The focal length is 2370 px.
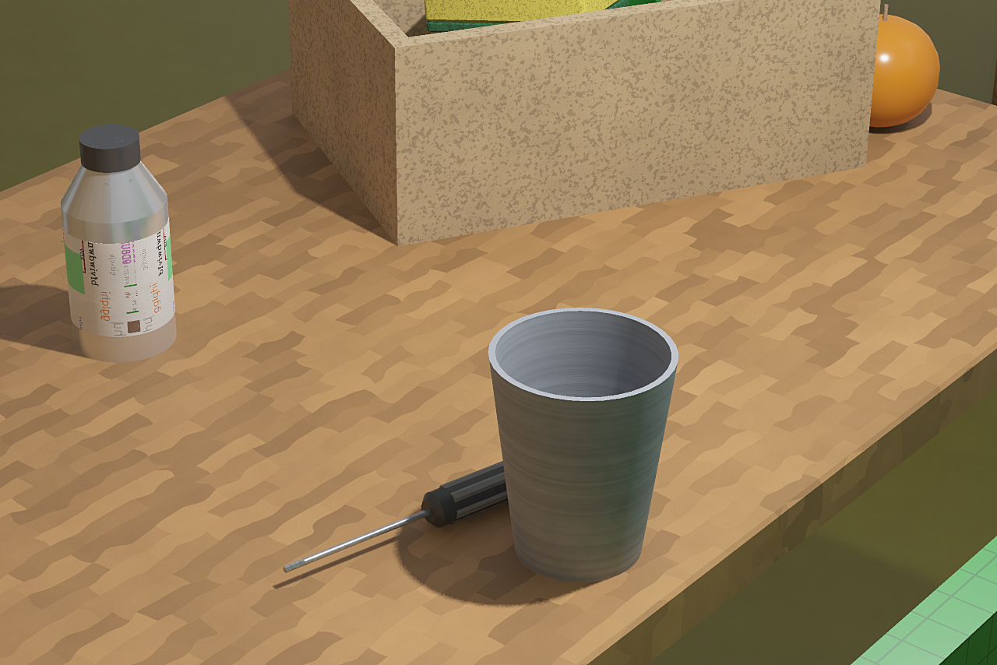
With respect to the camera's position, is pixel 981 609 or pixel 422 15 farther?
pixel 422 15

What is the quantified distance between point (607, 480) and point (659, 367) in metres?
0.06

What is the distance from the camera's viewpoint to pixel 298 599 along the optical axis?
1039 millimetres

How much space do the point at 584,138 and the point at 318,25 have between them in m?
0.18

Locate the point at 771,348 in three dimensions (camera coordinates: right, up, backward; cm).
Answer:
(14.2, -0.8, -123.9)

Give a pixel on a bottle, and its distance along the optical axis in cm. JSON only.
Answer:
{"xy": [118, 251], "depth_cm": 119.1}

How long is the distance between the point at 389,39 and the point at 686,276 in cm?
20.8

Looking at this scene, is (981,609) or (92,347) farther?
(92,347)

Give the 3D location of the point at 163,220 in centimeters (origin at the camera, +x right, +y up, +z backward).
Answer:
(-17.0, 5.7, -120.4)

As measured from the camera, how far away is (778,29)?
4.487 ft

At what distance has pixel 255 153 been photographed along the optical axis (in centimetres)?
144.7

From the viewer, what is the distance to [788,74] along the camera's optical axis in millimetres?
1385

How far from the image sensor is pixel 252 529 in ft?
3.57

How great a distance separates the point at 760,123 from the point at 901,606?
3.644ft

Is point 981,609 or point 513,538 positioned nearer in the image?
point 981,609

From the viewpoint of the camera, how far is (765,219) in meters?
1.37

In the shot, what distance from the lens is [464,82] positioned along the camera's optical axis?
4.287 feet

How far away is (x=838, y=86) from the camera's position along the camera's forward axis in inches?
55.18
